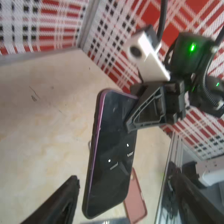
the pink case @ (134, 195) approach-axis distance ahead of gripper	0.200 m
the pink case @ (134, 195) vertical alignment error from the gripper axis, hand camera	0.343 m down
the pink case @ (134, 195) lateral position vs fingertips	0.028 m to the right
